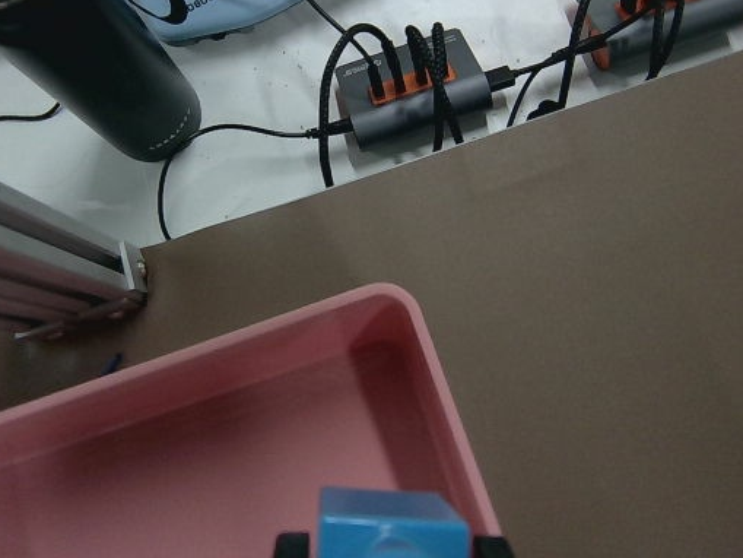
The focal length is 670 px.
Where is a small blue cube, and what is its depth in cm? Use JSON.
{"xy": [390, 526], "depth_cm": 14.3}
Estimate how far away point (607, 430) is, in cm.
31.3
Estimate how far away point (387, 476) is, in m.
0.318
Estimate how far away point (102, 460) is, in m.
0.336
